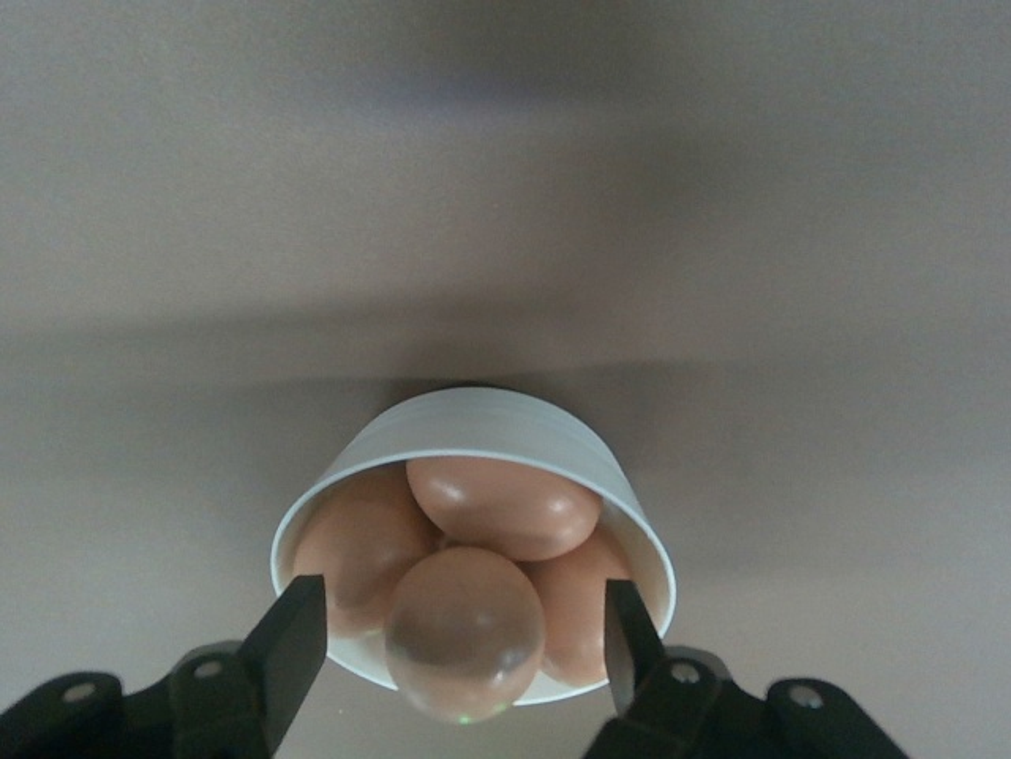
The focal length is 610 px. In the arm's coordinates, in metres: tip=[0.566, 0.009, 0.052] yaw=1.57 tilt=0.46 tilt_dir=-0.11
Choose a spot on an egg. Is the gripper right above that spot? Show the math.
Egg: pixel (466, 630)
Going straight down, the gripper lands at: (469, 604)
Offset right in the picture ≈ 0.001 m
Offset up in the picture ≈ 0.010 m, ignoring height (the point only appears below the landing spot because of the viewpoint)
Picture right, in the arm's axes = (cos(yaw), sin(yaw)) = (cos(1.57), sin(1.57)) = (0.001, 1.000)
Picture up, in the arm's axes = (-sin(yaw), cos(yaw)) = (-1.000, 0.001)
Move = offset right · picture right + offset up · picture up = 0.001 · (0.001, 1.000) + 0.010 · (-1.000, 0.001) = (-0.010, 0.001) m
Target = tip + move = (0.566, 0.009) + (-0.010, 0.001) = (0.556, 0.010) m
Length of the move = √((-0.010)² + 0.001²) = 0.010 m
Lined up (within 0.02 m)? 0.010 < 0.02, so yes
